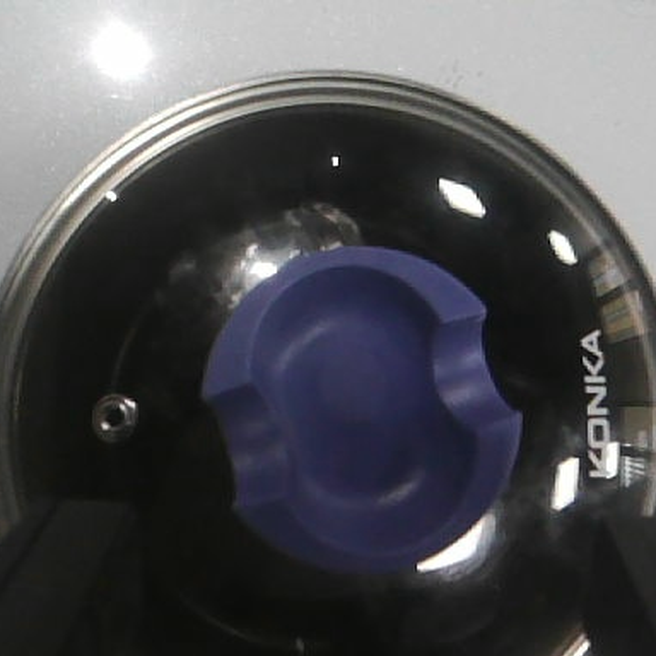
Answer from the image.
Planning a pinch grasp on the purple-blue knob: how wide is it in centimeters? Round it. -> 5 centimeters.
